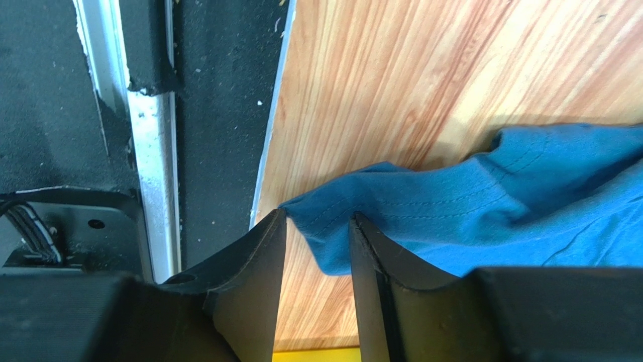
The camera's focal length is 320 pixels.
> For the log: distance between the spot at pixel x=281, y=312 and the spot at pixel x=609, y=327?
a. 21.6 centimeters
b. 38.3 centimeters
a. 21.6 centimeters
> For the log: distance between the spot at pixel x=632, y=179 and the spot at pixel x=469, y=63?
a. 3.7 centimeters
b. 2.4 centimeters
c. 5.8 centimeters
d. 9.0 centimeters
d. 9.0 centimeters
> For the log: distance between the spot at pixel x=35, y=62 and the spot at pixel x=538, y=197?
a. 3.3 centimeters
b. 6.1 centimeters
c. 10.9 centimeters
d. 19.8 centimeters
d. 19.8 centimeters
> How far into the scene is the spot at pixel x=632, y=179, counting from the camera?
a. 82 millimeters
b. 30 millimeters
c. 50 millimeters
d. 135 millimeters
d. 135 millimeters
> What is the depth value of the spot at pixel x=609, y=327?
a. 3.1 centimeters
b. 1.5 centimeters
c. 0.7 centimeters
a. 3.1 centimeters
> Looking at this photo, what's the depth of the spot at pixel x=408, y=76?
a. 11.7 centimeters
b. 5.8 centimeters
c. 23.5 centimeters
a. 11.7 centimeters
